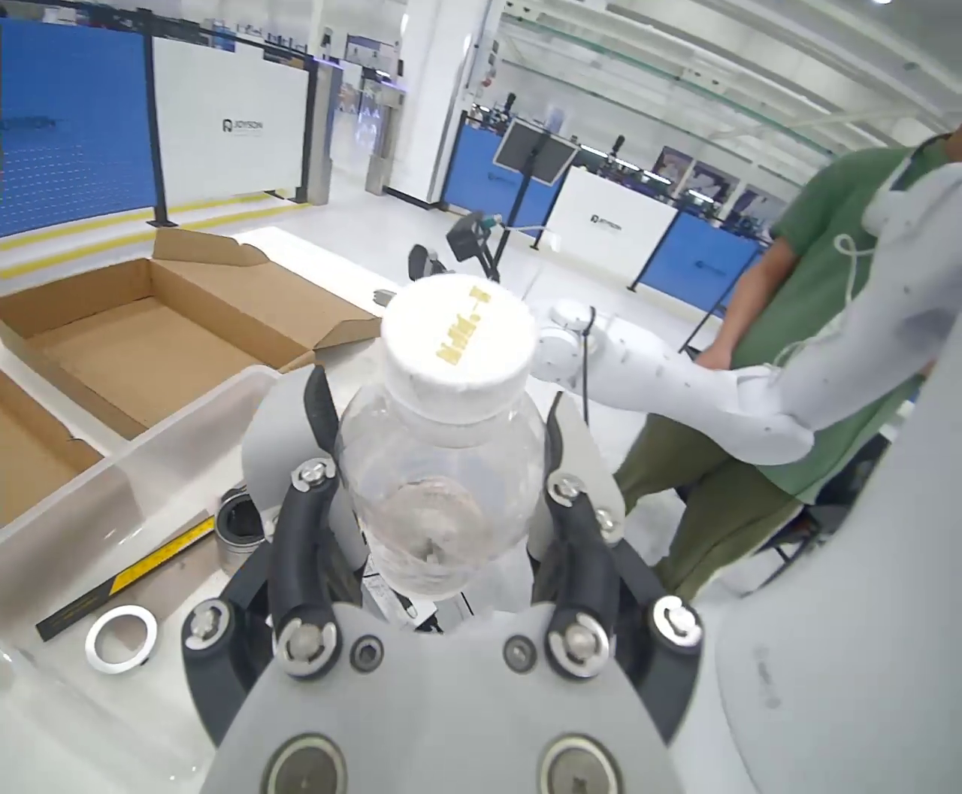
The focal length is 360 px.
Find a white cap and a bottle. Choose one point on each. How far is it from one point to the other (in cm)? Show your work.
White cap: pixel (459, 340), depth ≈ 7.9 cm
Bottle: pixel (439, 453), depth ≈ 9.1 cm
Offset in the image plane ≈ 2.7 cm
Depth offset = 9.1 - 7.9 = 1.2 cm
Total distance = √(offset in the image plane² + depth offset²) = √(2.7² + 1.2²) = 3.0 cm
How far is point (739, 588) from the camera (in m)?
1.391
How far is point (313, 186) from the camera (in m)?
3.712
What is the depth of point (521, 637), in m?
0.062
